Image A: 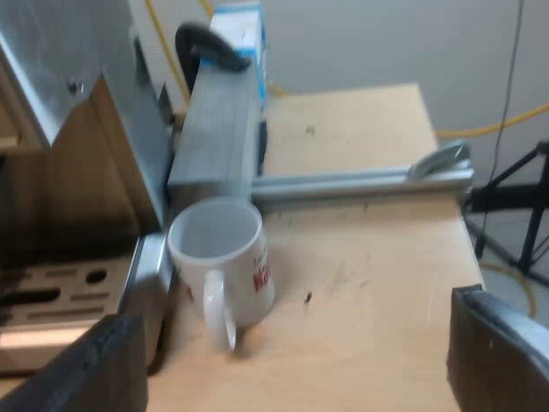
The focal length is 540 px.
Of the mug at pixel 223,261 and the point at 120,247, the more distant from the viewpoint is the point at 120,247.
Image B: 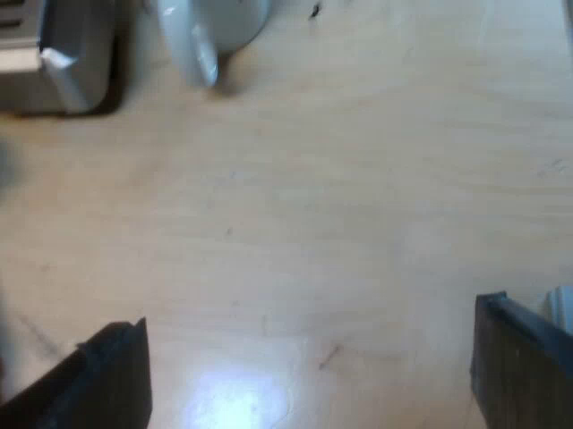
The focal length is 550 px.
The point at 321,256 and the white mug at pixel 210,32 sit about 155 mm from each other.
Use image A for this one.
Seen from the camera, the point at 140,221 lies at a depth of 526 mm.
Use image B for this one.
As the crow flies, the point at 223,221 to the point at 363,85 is 125 mm.
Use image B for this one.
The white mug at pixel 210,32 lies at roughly 340 mm from the camera.
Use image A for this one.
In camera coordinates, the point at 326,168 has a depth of 668 mm.
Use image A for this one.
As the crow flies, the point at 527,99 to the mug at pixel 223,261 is 1164 mm.
